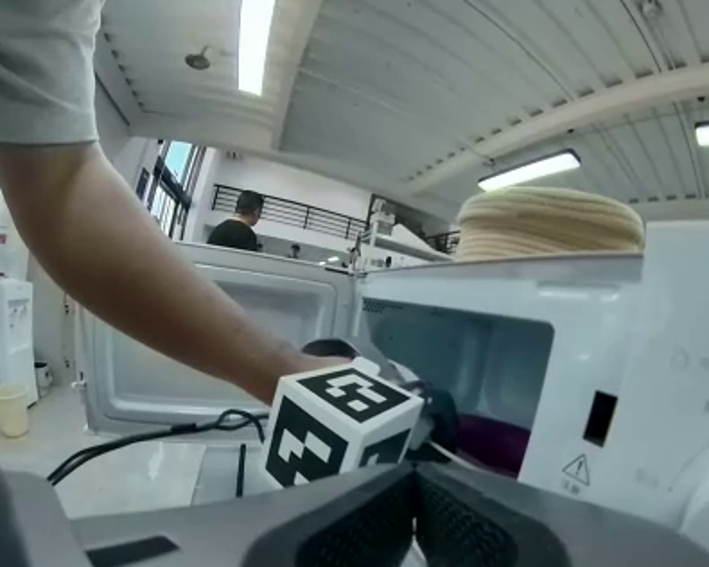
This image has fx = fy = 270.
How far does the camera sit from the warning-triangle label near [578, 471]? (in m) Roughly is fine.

0.07 m

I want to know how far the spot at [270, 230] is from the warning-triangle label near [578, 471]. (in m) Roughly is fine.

6.31 m

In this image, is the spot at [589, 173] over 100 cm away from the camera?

yes

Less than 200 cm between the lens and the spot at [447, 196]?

no

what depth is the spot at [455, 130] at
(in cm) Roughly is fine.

228 cm

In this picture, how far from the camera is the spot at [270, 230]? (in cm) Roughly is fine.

596 cm

